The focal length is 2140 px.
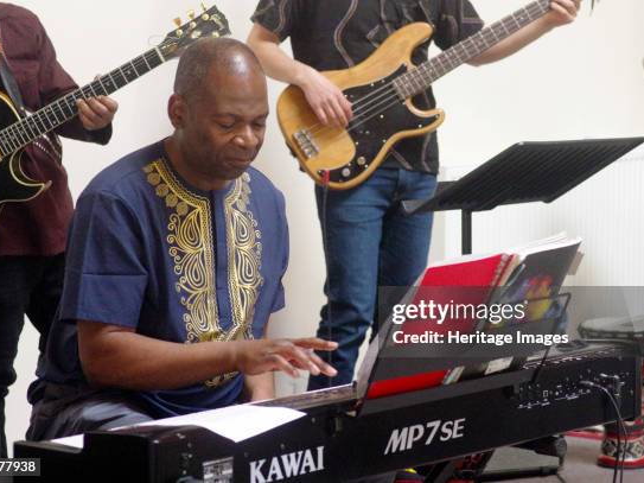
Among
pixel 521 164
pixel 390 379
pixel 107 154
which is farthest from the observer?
pixel 107 154

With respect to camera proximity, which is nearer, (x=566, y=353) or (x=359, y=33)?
(x=566, y=353)

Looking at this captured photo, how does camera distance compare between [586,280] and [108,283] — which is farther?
[586,280]

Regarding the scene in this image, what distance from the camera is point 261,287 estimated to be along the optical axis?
13.3ft

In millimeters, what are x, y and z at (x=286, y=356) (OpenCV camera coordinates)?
(-52, 169, 3138)

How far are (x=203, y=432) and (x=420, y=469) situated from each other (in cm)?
171

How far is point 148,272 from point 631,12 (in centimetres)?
514

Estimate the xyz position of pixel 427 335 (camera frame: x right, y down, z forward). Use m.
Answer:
(0.15, 0.13, 2.99)

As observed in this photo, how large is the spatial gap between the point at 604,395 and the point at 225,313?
692mm

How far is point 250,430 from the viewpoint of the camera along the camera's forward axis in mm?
2759

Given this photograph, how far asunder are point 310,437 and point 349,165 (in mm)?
2883

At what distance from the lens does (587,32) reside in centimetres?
855

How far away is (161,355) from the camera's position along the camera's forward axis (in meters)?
3.54

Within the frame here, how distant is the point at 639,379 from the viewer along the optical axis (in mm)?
3948

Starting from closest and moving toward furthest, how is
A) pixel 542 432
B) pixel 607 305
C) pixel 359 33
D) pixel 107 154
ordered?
1. pixel 542 432
2. pixel 359 33
3. pixel 107 154
4. pixel 607 305

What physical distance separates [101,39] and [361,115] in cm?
141

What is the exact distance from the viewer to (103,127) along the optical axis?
5426mm

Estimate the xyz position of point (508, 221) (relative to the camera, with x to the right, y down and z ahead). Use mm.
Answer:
(768, -83, 8807)

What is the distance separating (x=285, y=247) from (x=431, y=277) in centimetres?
132

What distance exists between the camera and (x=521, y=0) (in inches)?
336

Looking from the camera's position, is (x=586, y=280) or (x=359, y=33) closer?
(x=359, y=33)

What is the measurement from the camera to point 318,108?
18.8ft

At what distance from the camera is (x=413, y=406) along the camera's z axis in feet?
10.3
